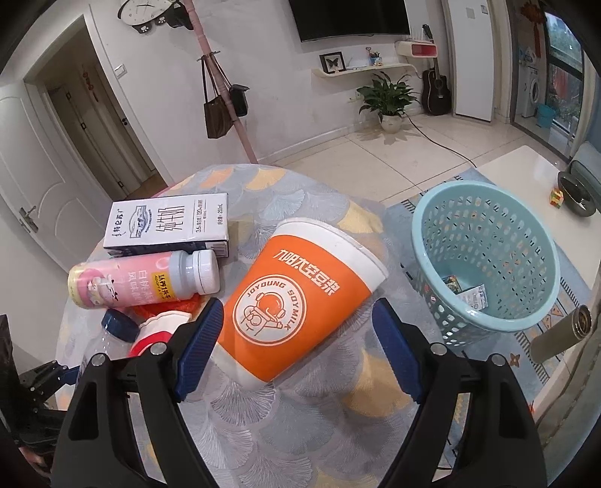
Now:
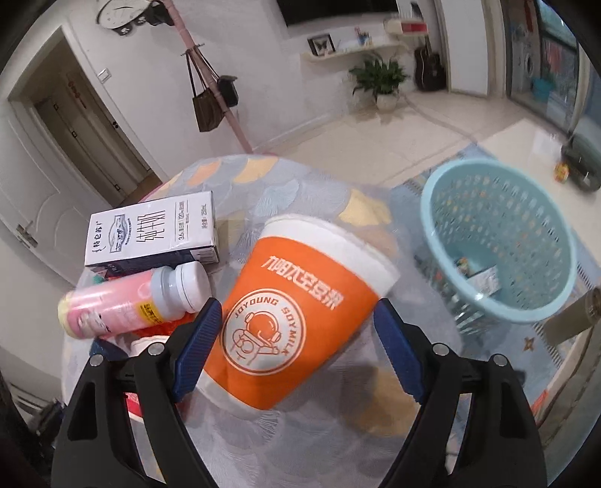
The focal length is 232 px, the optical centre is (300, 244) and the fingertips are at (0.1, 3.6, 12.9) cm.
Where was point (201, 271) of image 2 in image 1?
[215, 260]
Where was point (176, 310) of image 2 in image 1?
[189, 291]
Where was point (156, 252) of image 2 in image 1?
[173, 241]
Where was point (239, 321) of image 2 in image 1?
[251, 299]
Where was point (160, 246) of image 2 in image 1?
[178, 236]
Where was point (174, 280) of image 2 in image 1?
[191, 263]
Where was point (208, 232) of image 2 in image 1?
[223, 228]
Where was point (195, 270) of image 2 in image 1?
[211, 257]
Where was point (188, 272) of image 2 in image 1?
[204, 258]
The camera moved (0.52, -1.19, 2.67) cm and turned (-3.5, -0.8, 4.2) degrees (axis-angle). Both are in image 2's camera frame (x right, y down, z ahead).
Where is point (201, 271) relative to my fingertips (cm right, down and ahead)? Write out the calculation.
Same point in image 1: (215, 260)
Lens distortion: too large to triangulate
Estimated depth: about 16.5 cm
Right of the camera: about -7.5 cm
Down from the camera: about 2.1 cm
From the fingertips = (right, down, depth) - fingertips = (-7.5, 2.1, 16.5) - (0.1, 3.6, 12.9) = (-7.6, -1.5, 3.6) cm
Between the fingers? no
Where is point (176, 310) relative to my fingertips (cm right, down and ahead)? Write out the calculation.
Same point in image 1: (189, 291)
Lens distortion: too large to triangulate
Estimated depth: about 14.7 cm
Right of the camera: about -9.0 cm
Down from the camera: about 4.9 cm
From the fingertips = (right, down, depth) - fingertips = (-9.0, 4.9, 14.7) - (0.1, 3.6, 12.9) = (-9.1, 1.3, 1.8) cm
Between the fingers? no
